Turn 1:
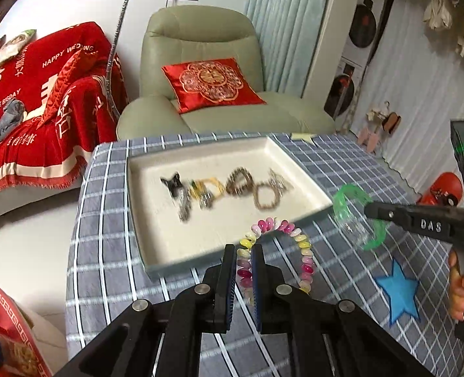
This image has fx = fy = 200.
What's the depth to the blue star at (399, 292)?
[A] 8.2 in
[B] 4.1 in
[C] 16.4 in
A
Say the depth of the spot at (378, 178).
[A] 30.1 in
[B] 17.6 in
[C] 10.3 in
B
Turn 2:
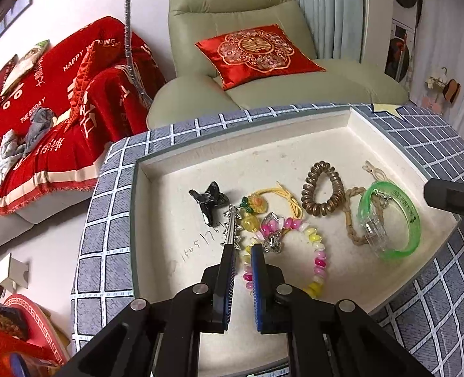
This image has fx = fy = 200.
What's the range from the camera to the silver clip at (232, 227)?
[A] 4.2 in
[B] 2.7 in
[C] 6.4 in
C
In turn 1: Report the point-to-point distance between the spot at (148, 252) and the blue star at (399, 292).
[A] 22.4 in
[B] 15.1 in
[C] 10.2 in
B
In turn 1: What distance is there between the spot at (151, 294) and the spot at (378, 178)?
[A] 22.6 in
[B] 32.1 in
A
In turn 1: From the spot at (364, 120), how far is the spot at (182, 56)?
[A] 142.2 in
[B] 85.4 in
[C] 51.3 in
B
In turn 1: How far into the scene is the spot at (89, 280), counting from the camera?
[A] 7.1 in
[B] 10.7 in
A
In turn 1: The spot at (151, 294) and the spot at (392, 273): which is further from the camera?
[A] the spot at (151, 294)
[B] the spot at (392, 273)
B
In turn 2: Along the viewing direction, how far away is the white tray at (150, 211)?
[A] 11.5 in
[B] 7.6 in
B
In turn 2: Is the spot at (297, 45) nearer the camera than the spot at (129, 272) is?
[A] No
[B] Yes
A
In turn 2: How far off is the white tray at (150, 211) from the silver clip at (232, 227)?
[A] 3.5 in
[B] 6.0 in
A
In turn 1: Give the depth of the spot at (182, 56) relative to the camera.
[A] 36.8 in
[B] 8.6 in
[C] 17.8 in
A
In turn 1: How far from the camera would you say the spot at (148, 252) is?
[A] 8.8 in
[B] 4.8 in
A
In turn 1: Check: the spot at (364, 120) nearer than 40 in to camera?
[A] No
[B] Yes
A
